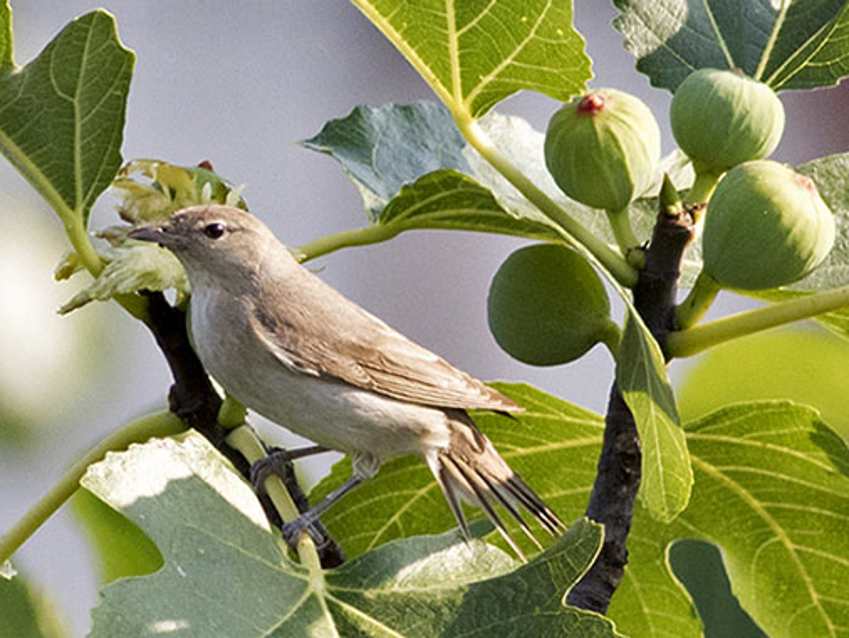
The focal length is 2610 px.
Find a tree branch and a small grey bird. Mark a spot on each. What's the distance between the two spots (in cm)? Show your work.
Tree branch: at (621, 420), depth ≈ 64.8 cm
Small grey bird: at (334, 370), depth ≈ 71.0 cm
Gap across the image ≈ 7.0 cm
Depth gap = 71.0 − 64.8 = 6.2 cm
Straight-line distance = √(gap across the image² + depth gap²) = √(7.0² + 6.2²) = 9.4 cm
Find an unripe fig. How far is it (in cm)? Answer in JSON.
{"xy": [765, 227], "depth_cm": 64.8}
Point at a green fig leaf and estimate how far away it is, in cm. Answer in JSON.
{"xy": [740, 509], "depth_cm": 72.5}
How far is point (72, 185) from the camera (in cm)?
70.0
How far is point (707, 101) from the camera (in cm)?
66.3
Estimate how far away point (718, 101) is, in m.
0.66
